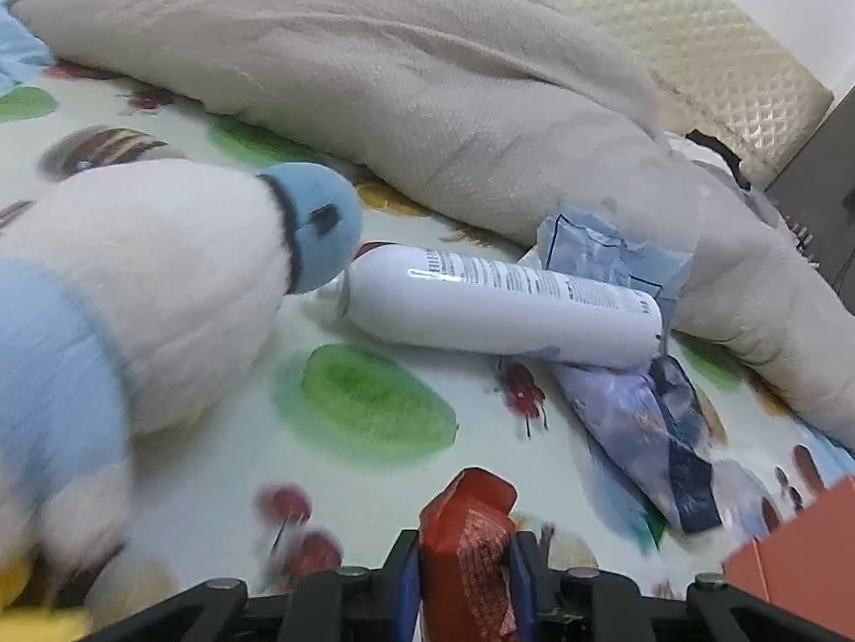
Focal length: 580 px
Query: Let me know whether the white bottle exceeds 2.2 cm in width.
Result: Yep.
